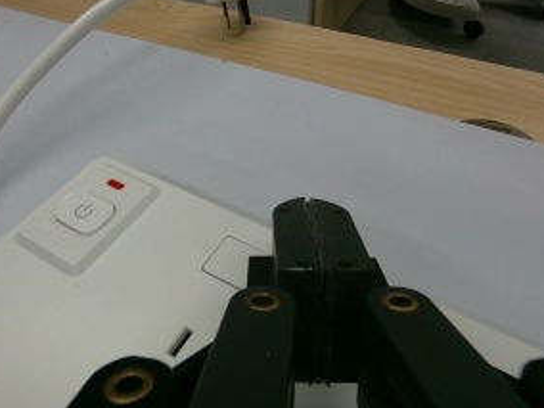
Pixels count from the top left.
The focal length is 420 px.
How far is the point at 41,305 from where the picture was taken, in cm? From the viewpoint of this photo, the point at 41,305 is 11.0 centimetres away.
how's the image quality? a bit soft and grainy, with dim indoor light
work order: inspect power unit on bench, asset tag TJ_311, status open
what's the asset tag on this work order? the asset tag is TJ_311.
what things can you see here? there's a black gripper, a white device with a power switch and a red indicator, a white cable, a pale grey surface with wood trim, and a wheeled base in the background.
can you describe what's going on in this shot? a black gripper with its jaws closed is hovering over a white device that has a power switch on it. the device sits on a pale grey surface with a light wood edge behind it. a white cable curves in at the upper left, and part of a wheeled base shows on the floor in the background.
